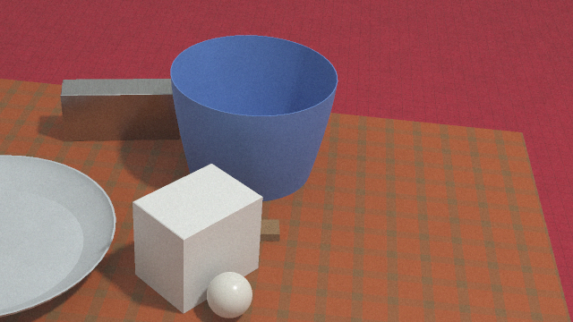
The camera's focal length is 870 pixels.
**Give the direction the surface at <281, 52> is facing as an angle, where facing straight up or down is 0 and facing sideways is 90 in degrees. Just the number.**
85

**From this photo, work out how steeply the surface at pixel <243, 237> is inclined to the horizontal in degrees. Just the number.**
90

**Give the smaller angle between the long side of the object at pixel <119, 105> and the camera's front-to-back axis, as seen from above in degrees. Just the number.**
79

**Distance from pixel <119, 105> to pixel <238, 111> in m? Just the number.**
0.15

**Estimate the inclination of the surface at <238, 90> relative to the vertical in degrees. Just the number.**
10

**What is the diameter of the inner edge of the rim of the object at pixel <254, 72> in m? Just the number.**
0.18

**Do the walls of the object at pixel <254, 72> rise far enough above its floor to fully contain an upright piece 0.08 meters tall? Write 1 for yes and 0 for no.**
1

